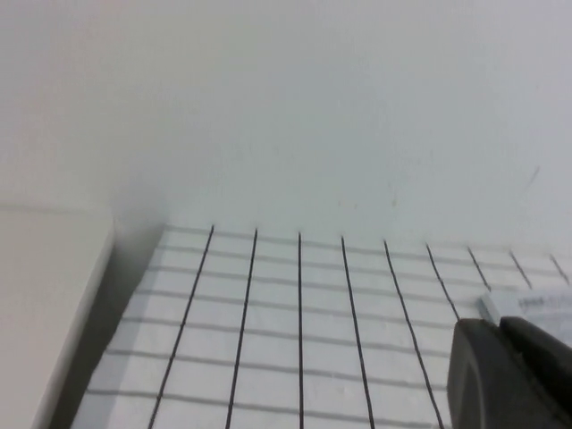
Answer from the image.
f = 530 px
the spot at pixel (444, 406) distance from lens: 15 inches
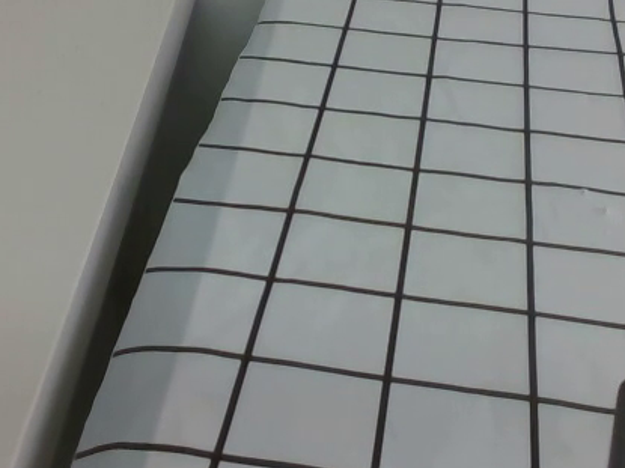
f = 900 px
the spot at pixel (384, 414) distance from lens: 11 inches
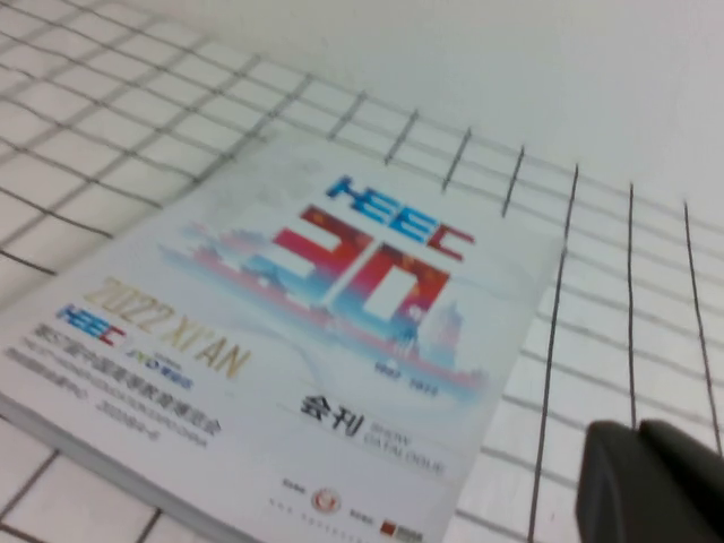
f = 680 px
the spot at pixel (320, 92) distance from lens: 23 inches
